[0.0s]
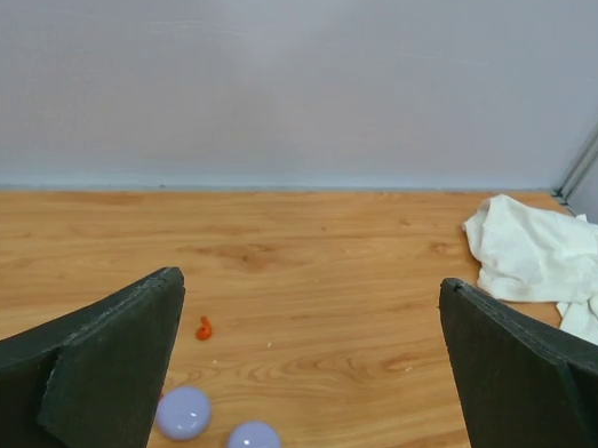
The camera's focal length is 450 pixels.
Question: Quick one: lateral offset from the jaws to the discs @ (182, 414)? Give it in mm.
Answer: left 117 millimeters

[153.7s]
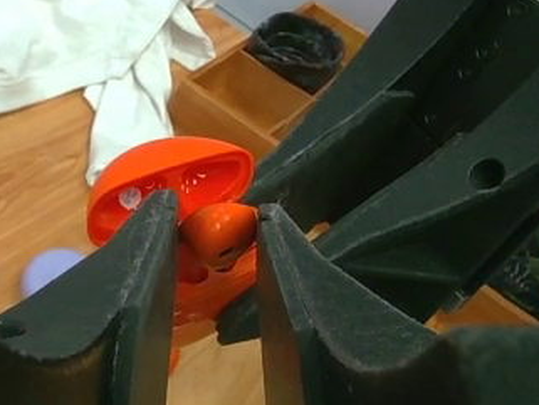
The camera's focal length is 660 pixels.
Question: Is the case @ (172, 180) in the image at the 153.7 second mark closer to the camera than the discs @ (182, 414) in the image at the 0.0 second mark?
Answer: yes

